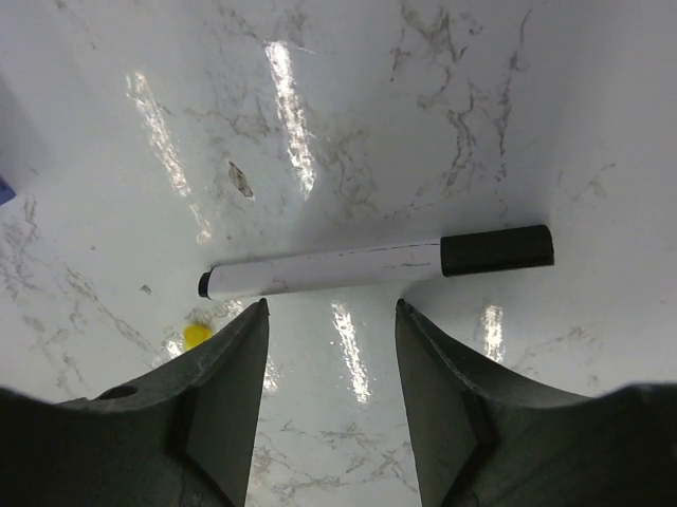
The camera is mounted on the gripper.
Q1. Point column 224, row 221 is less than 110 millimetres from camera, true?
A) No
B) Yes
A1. A

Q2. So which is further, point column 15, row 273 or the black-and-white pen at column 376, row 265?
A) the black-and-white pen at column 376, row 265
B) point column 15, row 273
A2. B

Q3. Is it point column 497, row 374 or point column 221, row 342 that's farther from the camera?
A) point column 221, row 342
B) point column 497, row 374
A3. A

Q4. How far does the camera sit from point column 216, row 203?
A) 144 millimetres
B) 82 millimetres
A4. A

